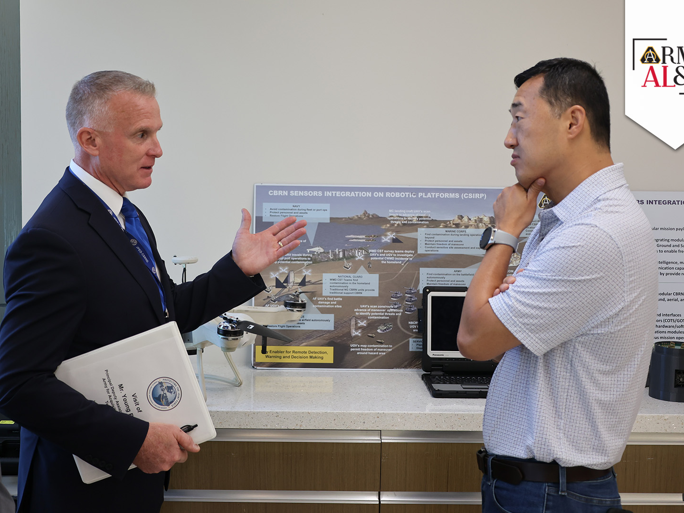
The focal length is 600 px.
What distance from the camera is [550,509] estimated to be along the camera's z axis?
126cm

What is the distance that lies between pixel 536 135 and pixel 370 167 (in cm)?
130

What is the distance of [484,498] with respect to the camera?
1.41m

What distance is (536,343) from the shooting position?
121cm

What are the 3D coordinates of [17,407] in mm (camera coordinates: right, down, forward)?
(-641, 298, 1167)

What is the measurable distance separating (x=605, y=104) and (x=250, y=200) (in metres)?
1.57

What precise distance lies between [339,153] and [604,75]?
115 centimetres

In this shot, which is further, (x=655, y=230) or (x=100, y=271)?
(x=655, y=230)

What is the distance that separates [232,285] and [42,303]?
0.53 m

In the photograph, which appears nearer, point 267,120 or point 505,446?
point 505,446

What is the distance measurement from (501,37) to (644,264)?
164 centimetres

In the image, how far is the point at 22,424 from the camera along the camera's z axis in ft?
3.90

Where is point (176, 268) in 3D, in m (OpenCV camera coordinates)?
(-0.70, 0.05, 2.54)

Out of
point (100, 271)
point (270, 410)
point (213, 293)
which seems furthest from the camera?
point (270, 410)

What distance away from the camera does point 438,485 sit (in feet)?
6.70

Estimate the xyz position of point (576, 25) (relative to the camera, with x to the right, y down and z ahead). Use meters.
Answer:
(0.98, -0.96, 2.57)

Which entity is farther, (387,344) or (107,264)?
(387,344)

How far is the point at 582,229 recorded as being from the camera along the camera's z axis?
1205 millimetres

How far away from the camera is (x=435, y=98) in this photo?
2572 mm

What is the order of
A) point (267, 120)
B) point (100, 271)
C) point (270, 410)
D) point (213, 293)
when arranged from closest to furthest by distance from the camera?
1. point (100, 271)
2. point (213, 293)
3. point (270, 410)
4. point (267, 120)

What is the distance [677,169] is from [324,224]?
1.51 m

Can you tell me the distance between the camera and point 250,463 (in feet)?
6.62

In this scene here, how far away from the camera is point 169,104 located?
8.19 feet
